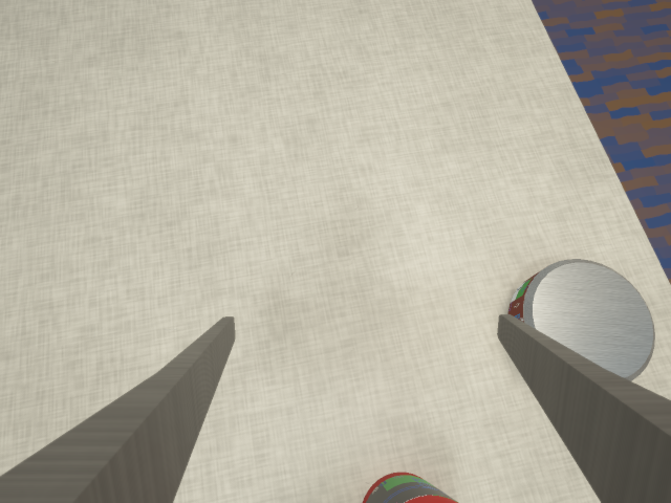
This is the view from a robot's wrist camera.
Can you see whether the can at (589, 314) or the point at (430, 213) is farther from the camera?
The point at (430, 213) is farther.

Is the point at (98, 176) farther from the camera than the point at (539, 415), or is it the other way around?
The point at (98, 176), it's more distant.

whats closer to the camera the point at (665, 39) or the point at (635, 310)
Going with the point at (635, 310).

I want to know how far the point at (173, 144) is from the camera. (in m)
The depth is 0.357 meters.

